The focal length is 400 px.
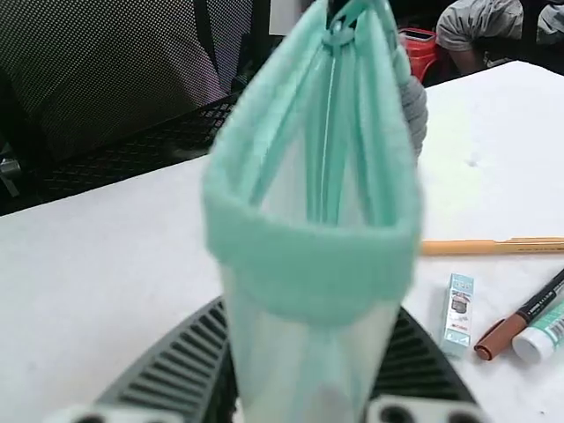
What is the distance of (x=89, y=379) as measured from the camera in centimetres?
26.4

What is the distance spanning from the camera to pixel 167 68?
0.670 meters

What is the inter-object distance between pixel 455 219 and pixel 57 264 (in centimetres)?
35.2

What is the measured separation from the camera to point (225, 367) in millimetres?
122

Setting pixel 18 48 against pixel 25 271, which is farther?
pixel 18 48

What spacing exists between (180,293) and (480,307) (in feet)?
0.731

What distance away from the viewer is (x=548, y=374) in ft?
0.779

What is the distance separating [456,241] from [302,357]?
0.862 ft

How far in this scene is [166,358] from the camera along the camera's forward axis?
122mm

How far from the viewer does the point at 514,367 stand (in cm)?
24.5

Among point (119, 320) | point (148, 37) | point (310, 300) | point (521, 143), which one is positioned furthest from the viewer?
point (148, 37)

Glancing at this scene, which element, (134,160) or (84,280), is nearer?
(84,280)

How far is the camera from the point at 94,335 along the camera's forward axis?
29.0cm

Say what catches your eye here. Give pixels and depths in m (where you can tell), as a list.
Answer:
- brown marker (520, 322): 0.266 m
- small pale box (456, 305): 0.277 m
- orange pencil (494, 248): 0.323 m
- white tube (546, 327): 0.254 m
- pouch (308, 255)

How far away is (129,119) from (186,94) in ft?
0.352

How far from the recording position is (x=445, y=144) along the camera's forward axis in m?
0.450

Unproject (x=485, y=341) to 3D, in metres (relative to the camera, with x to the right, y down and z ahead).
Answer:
(0.130, 0.082, 0.257)

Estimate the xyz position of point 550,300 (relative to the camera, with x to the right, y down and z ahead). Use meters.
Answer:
(0.187, 0.060, 0.279)
